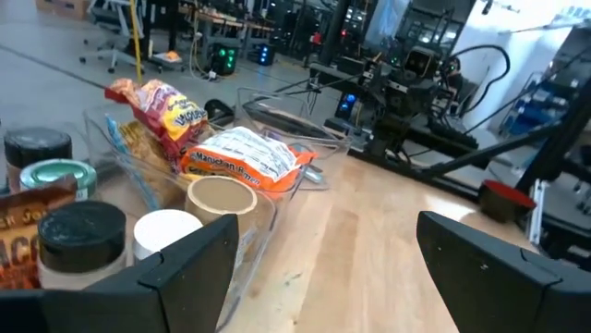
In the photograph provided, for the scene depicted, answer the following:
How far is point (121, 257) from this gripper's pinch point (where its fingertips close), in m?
0.154

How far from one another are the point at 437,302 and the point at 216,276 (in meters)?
0.376

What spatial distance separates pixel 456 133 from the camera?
0.985m

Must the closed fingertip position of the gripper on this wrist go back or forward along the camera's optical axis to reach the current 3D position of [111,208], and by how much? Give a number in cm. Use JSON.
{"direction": "forward", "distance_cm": 8.5}

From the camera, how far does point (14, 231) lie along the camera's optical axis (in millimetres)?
182

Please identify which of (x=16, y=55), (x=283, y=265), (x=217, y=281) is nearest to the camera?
(x=217, y=281)

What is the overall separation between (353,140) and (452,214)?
1.019 feet

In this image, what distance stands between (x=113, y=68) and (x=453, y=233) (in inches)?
167.85

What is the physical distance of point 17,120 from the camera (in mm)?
2006

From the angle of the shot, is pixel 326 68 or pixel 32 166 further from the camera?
pixel 326 68

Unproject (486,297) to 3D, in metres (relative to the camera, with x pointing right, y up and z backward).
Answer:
(0.046, -0.031, -0.073)

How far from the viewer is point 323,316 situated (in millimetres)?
306

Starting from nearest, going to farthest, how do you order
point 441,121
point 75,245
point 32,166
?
point 75,245
point 32,166
point 441,121

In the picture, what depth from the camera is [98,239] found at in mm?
175

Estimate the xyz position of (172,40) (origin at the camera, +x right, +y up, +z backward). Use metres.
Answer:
(-1.794, 1.838, -4.234)

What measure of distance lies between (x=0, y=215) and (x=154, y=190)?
0.187 m

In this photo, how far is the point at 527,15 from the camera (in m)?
4.617

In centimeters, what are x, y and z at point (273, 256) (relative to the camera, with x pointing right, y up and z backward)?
(-2.9, -10.6, -36.2)

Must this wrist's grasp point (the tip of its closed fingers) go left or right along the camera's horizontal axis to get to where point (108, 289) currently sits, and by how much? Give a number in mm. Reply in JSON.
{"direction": "left", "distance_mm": 47}

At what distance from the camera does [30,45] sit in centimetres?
340.6

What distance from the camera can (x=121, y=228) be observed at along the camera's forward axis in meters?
0.187

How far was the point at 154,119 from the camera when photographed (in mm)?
334

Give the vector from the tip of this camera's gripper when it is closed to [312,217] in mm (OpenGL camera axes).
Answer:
(12, -55, -352)

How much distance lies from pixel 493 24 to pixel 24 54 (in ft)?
21.014

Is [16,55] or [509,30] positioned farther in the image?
[509,30]

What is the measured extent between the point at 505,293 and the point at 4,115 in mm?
2854

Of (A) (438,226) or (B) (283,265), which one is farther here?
(B) (283,265)
